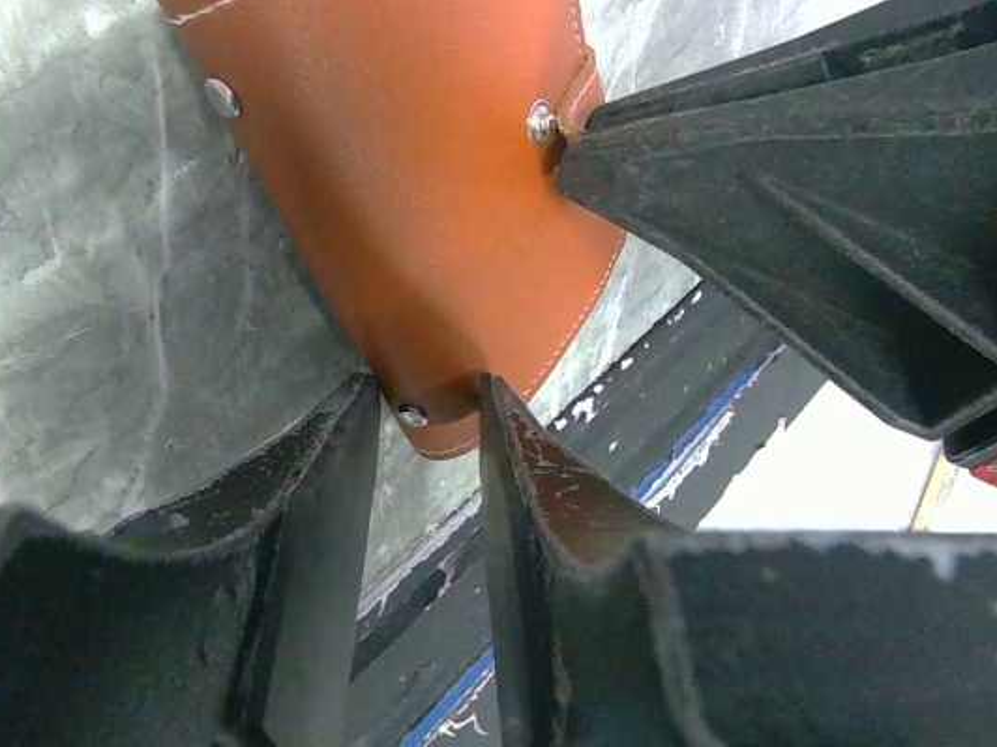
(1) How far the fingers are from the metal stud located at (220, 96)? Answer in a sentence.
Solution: The metal stud located at (220, 96) is located 2.9 in from the end effector's fingertips.
